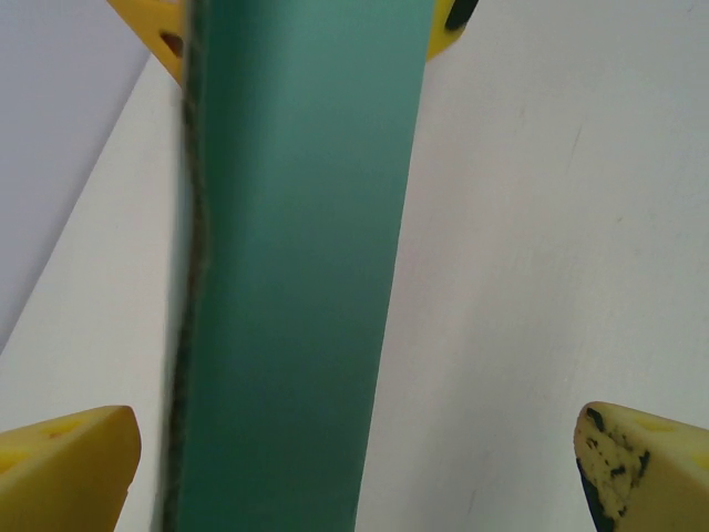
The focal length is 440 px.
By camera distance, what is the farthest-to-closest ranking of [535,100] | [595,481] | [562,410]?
1. [535,100]
2. [562,410]
3. [595,481]

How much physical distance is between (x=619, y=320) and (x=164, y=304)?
1.044 feet

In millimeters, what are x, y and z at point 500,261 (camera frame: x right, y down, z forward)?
(78, -3, 227)

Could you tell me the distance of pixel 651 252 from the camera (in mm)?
193

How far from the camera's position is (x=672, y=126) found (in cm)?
20.5

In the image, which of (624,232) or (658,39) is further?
(658,39)

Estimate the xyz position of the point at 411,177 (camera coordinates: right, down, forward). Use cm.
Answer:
(3.8, -5.5, 27.3)

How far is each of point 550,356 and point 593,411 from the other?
0.395 feet

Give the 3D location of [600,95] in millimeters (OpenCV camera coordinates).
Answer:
(133, -90, 228)

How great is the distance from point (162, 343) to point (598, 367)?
29.9cm

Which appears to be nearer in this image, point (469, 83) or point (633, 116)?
point (633, 116)

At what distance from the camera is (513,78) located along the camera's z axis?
0.259 metres

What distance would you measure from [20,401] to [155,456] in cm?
21.6

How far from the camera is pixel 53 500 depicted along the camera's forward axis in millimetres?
72

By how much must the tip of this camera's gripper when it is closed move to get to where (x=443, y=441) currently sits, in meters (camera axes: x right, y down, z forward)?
(0.044, 0.051, 0.119)

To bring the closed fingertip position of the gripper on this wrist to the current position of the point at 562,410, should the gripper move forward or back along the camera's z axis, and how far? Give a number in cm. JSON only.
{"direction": "forward", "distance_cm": 9.8}

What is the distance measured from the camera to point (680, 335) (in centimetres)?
17.9

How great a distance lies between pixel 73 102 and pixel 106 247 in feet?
0.569

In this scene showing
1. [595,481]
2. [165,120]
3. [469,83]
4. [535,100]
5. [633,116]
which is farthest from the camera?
[165,120]

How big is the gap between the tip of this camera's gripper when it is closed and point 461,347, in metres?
0.141

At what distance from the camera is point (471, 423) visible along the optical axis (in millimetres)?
209

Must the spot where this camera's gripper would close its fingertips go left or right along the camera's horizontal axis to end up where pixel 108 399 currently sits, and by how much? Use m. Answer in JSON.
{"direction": "left", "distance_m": 0.201}

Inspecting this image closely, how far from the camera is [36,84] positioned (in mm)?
436

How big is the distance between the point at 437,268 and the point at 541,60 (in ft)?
0.453

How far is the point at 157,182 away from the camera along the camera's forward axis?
422 millimetres

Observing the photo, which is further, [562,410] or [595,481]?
[562,410]

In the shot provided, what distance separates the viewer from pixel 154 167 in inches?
17.06
